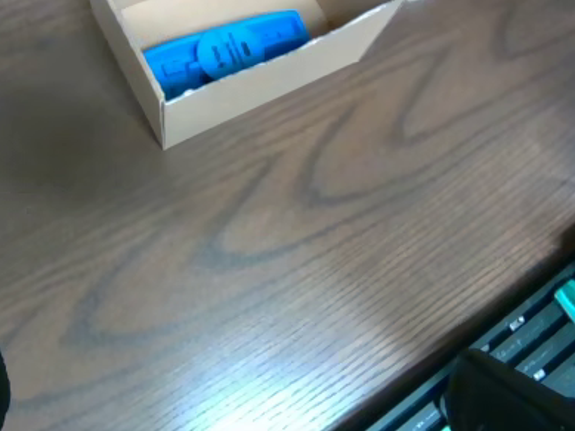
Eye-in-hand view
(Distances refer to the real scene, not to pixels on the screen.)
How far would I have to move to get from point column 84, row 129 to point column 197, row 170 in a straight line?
Approximately 0.10 meters.
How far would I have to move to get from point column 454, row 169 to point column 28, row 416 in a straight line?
Approximately 0.39 meters.
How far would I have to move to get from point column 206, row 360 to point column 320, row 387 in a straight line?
Approximately 0.09 meters.
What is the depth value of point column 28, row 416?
Approximately 0.32 meters.
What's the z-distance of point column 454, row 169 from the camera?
Approximately 0.43 meters.
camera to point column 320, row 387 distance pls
Approximately 0.37 meters.
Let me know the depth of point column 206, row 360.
Approximately 0.36 meters.
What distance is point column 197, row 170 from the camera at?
Approximately 0.38 meters.
